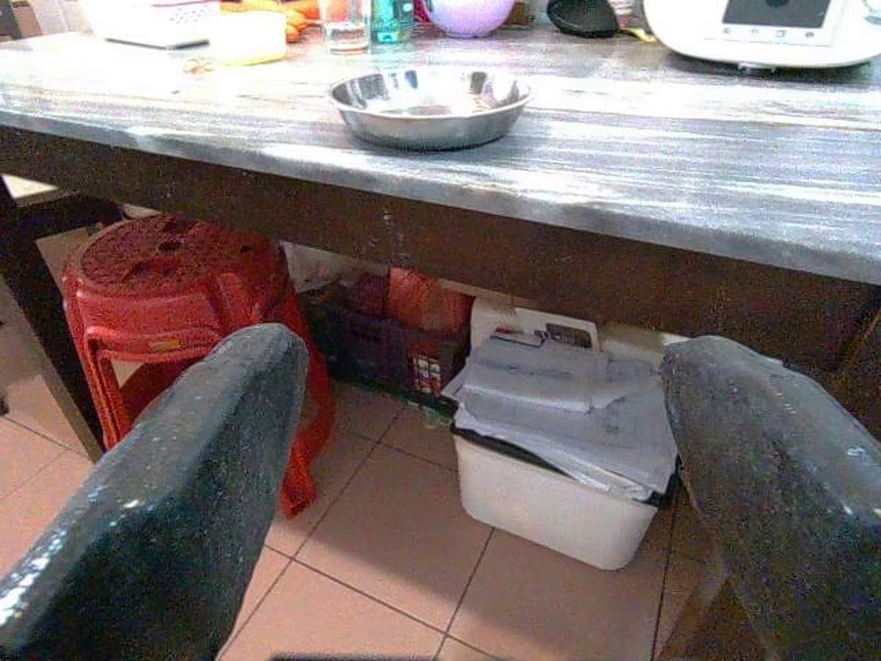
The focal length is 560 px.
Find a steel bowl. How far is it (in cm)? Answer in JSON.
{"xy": [428, 105], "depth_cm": 46.1}
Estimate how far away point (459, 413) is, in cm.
83.6
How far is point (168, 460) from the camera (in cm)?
6.1
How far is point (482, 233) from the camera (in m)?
0.40
